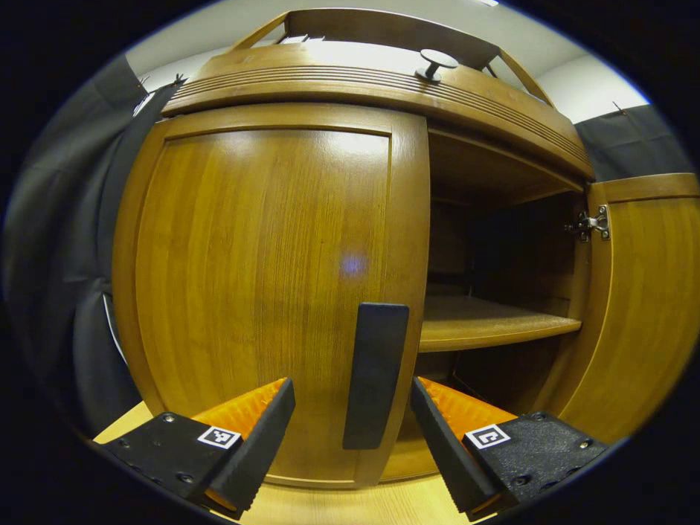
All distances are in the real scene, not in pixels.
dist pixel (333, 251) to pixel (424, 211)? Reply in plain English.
The straight-line distance between pixel (333, 251) and pixel (424, 211) is 8.1 cm.
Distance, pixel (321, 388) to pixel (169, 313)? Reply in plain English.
The straight-line distance between pixel (321, 388) and pixel (169, 313) is 15.2 cm.
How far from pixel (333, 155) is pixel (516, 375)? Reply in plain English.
The direct distance between pixel (516, 375) and pixel (333, 155) works out to 49.2 cm.
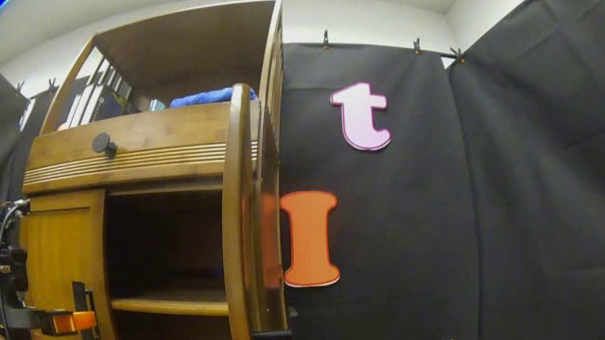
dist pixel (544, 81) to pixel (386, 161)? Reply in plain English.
The straight-line distance between pixel (544, 81) and pixel (386, 161) is 62.5 cm.
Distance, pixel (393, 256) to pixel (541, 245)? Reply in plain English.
The straight-line distance between pixel (393, 256) and pixel (541, 245) is 47.0 cm.
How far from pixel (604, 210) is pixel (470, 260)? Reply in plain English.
The direct distance between pixel (470, 260) and pixel (604, 210) works out to 52.3 cm.
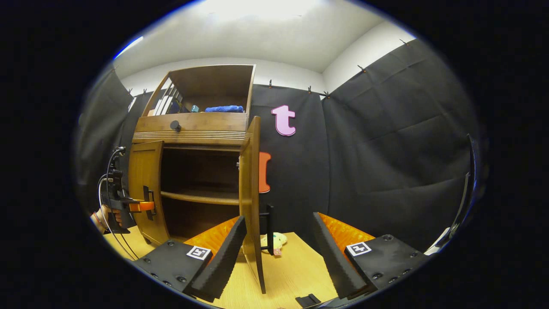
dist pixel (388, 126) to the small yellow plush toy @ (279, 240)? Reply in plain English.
The straight-line distance between pixel (388, 126) and the small yellow plush toy @ (279, 240) is 104.0 cm.
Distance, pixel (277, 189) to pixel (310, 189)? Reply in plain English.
The straight-line distance between pixel (277, 189) and pixel (310, 189) is 26.4 cm.
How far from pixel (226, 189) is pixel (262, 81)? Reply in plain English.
The direct distance between pixel (262, 81) and pixel (226, 189) works out to 179.8 cm.
